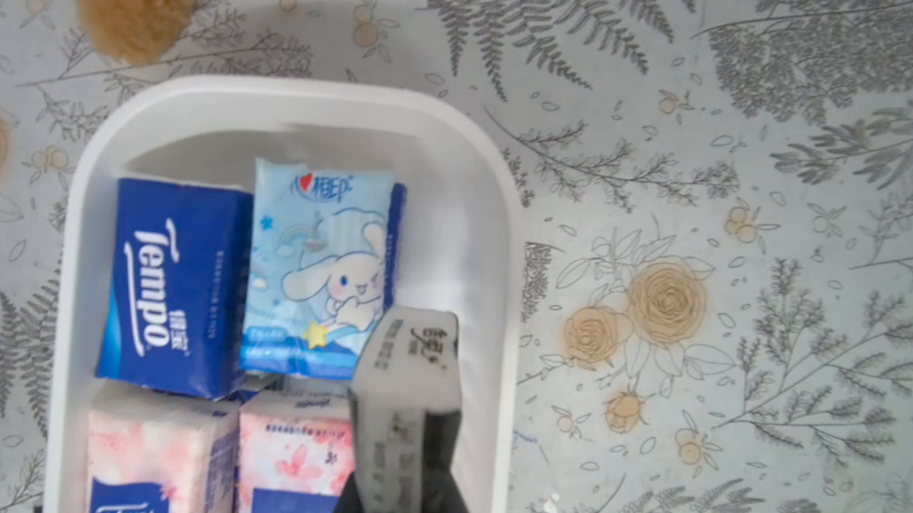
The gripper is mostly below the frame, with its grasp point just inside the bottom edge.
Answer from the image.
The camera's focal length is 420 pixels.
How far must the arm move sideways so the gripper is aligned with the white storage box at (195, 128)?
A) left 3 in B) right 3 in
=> A
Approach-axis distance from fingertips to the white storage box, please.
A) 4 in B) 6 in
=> A
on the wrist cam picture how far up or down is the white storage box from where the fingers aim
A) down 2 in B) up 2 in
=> B
